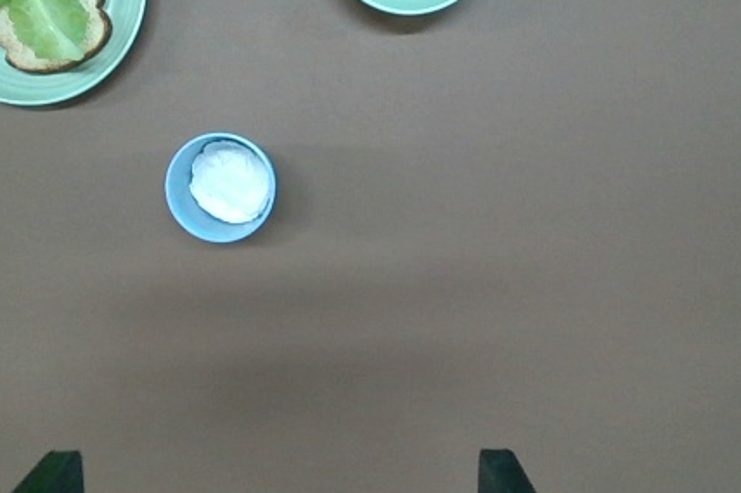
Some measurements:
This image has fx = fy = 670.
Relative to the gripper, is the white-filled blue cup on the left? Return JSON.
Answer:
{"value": true}
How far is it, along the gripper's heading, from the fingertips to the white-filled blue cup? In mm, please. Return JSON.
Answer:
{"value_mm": 359}
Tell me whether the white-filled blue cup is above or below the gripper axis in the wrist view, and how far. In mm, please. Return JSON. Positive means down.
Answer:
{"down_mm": -20}
